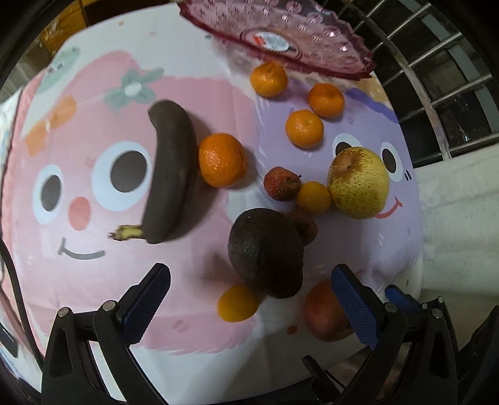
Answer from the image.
measured distance the cartoon-print cloth at (103,146) to the dark avocado at (265,245): 18.4cm
the dark avocado at (265,245) grip opening: 5.6cm
the brownish small fruit at (281,183) est. width: 3.2cm
distance camera to the dark elongated fruit at (175,163): 12.3cm
